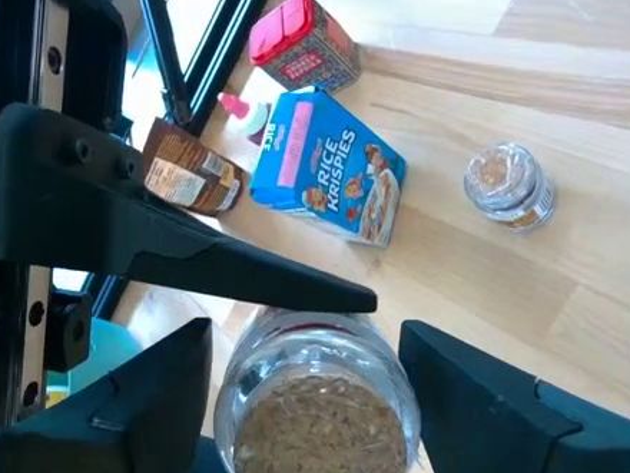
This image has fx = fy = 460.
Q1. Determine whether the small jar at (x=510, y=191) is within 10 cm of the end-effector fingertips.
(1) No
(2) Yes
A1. (1)

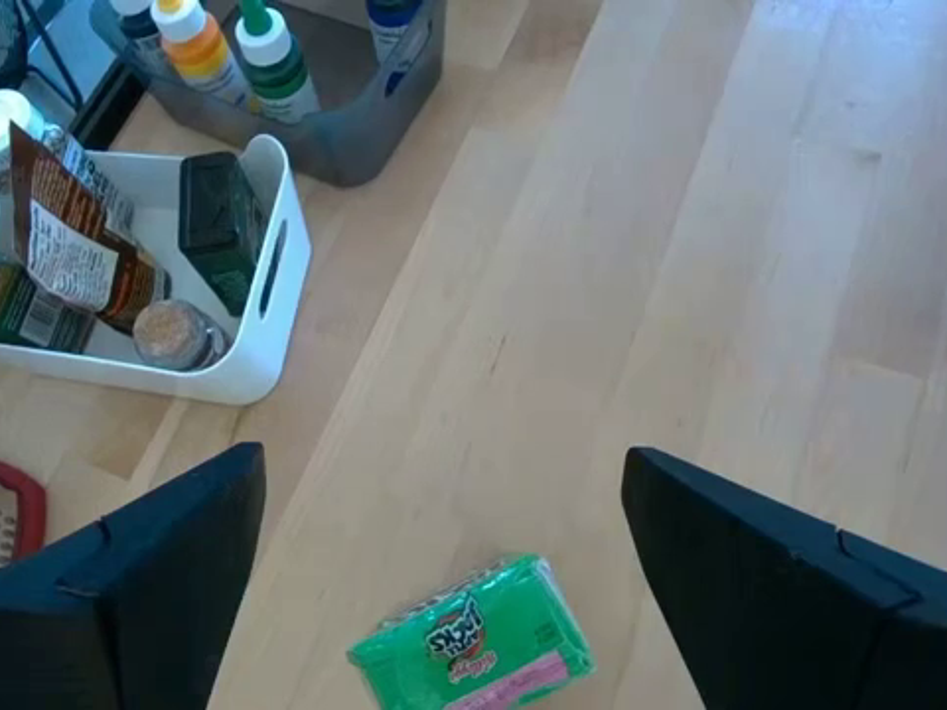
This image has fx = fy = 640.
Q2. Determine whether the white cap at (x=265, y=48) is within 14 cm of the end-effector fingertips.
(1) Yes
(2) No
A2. (2)

